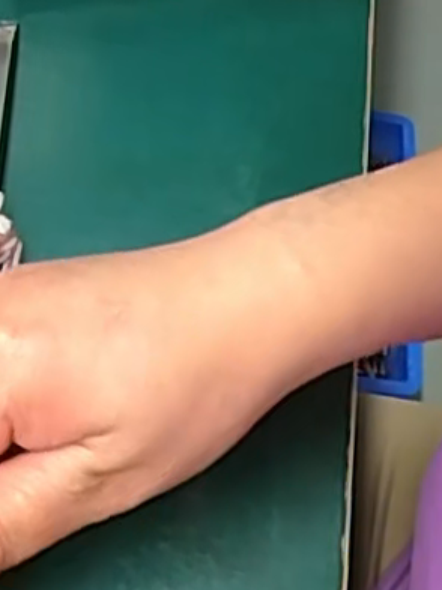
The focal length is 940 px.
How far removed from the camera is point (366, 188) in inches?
10.84

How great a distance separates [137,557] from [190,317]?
0.274 feet

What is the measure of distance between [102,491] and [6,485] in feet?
0.074

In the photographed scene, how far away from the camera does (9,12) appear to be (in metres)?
0.394

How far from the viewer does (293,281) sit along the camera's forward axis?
9.77 inches

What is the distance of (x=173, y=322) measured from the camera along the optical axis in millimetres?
231

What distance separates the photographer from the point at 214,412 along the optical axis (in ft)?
0.765

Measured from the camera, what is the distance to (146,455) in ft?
0.743

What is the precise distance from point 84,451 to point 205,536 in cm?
7.3

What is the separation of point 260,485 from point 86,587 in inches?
2.26

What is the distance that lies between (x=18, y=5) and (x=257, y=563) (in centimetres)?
25.1

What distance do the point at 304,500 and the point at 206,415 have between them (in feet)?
0.236

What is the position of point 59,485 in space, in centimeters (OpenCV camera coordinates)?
(-3.7, 4.3, 22.2)

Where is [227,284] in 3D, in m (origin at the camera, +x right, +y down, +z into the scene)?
(0.002, -0.003, 0.244)

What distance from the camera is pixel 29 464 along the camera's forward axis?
22.2cm

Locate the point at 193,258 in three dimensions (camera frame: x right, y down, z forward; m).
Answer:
(-0.007, -0.010, 0.248)

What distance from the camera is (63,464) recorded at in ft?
0.731

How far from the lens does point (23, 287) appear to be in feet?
0.747
